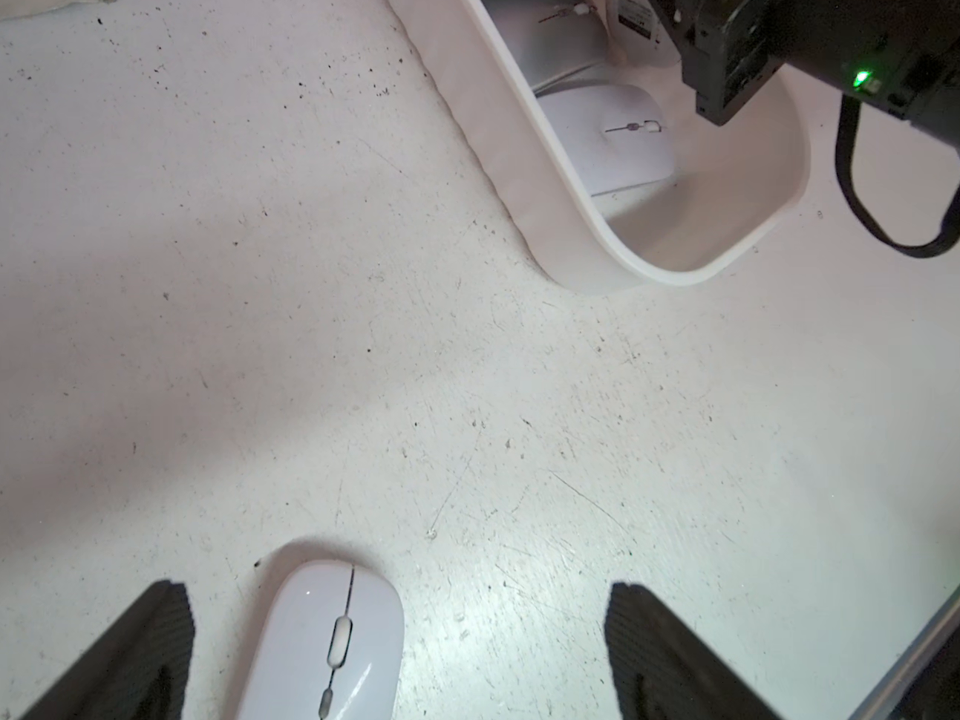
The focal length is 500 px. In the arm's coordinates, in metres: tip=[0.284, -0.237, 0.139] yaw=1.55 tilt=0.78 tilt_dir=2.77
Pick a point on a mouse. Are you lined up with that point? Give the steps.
Mouse: pixel (321, 689)
Spot straight below the gripper: (318, 531)
Gap right in the picture ≈ 0.000 m
Gap up in the picture ≈ -0.048 m
Picture right, in the arm's axes = (cos(yaw), sin(yaw)) = (cos(1.55), sin(1.55)) = (0.021, 1.000)
Picture up, in the arm's axes = (-sin(yaw), cos(yaw)) = (-1.000, 0.021)
Move = gap right · picture right + gap up · picture up = 0.000 · (0.021, 1.000) + (-0.048) · (-1.000, 0.021) = (0.048, -0.001) m
Target = tip + move = (0.284, -0.237) + (0.048, -0.001) = (0.332, -0.238) m
Length of the move = √(0.048² + (-0.001)²) = 0.048 m
Lined up (within 0.02 m)? 0.048 ≥ 0.02, so no
